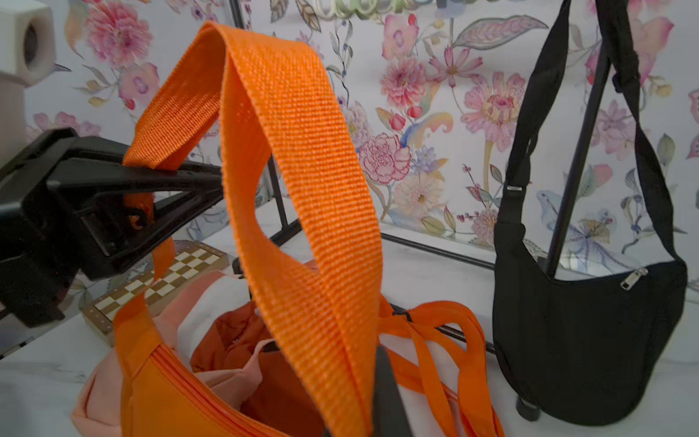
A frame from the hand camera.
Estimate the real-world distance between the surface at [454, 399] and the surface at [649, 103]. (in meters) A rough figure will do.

0.53 m

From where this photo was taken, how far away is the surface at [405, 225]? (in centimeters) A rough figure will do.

81 cm

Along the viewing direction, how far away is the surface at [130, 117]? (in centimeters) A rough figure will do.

71 cm

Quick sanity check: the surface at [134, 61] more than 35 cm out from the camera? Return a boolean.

true

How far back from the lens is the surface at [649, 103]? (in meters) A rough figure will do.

0.45 m

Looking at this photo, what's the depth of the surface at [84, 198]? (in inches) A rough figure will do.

6 in

